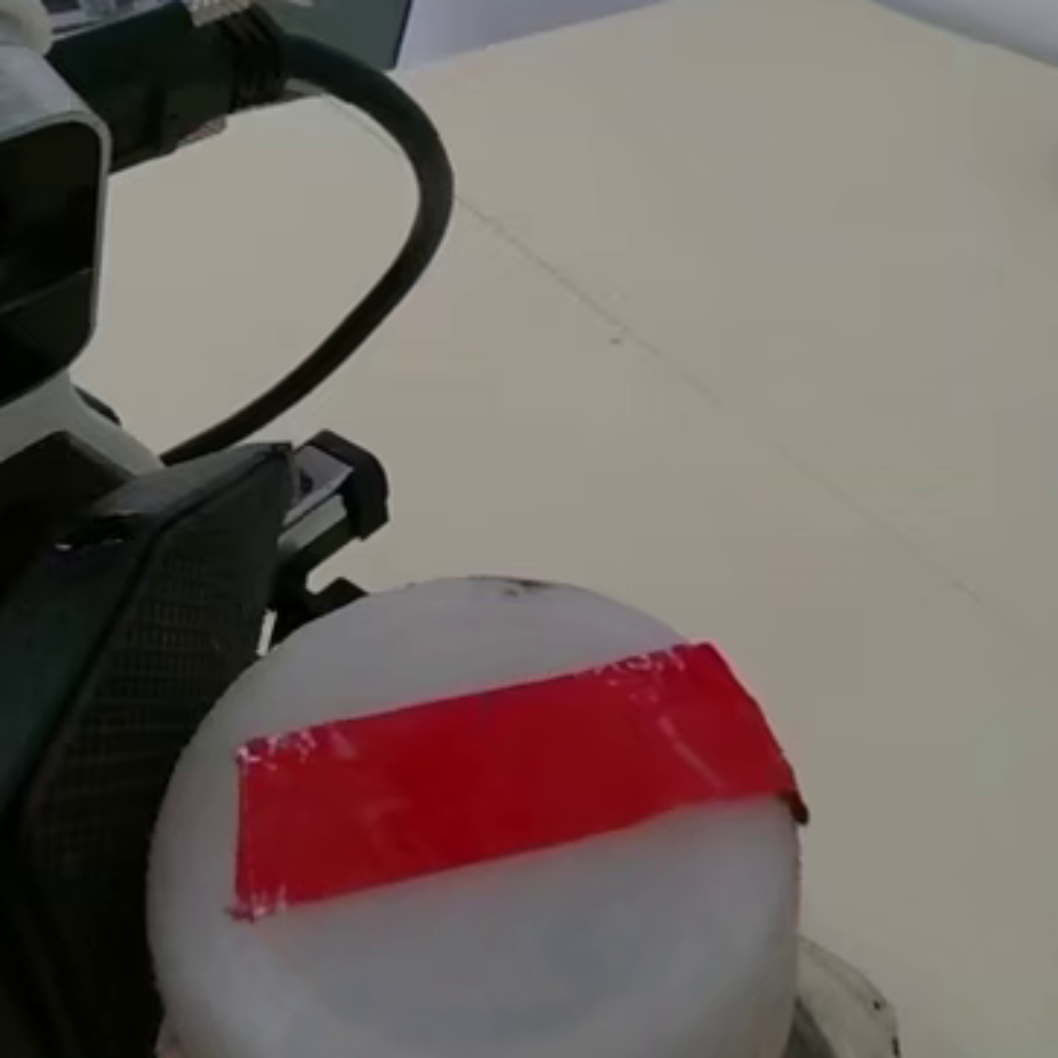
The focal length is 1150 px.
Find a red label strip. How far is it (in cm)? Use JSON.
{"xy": [397, 794], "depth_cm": 7.0}
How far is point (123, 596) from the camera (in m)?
0.072
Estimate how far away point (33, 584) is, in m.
0.074
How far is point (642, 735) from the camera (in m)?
0.075
